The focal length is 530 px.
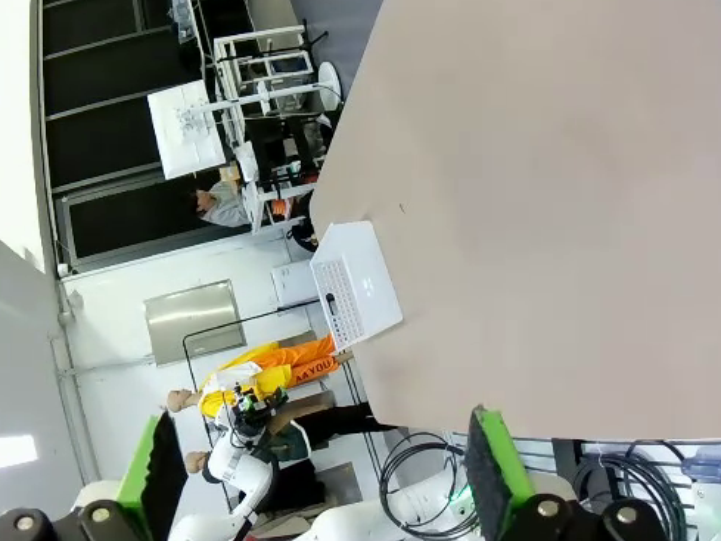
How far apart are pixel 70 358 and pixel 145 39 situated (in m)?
3.033

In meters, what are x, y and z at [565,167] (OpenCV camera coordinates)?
(0.183, -0.090, 0.447)

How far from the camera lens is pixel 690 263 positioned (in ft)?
1.110

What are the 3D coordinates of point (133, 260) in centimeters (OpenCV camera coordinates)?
(-188.1, -8.4, 417.5)

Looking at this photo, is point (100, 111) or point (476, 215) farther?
point (100, 111)

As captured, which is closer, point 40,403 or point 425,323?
point 425,323

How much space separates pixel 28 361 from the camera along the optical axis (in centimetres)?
325.1

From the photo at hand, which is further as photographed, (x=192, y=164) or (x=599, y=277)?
(x=192, y=164)

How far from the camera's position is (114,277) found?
13.516ft

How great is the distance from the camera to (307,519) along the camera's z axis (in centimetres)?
377.2

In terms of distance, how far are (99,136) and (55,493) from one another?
9.857 feet

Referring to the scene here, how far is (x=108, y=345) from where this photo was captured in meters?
4.009

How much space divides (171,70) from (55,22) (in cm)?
136.0

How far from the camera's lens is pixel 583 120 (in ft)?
1.339

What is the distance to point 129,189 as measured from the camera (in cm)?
424.6

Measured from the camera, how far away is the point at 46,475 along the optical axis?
116.66 inches

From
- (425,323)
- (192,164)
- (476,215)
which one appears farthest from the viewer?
(192,164)

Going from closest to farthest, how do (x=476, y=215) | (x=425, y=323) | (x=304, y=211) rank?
(x=476, y=215) < (x=425, y=323) < (x=304, y=211)

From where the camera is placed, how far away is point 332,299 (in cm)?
115.6

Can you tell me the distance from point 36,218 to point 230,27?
2.536m

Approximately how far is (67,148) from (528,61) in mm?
4671

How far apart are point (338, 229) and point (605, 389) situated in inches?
26.53

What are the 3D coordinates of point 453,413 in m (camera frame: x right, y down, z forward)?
(0.148, 0.225, 0.819)
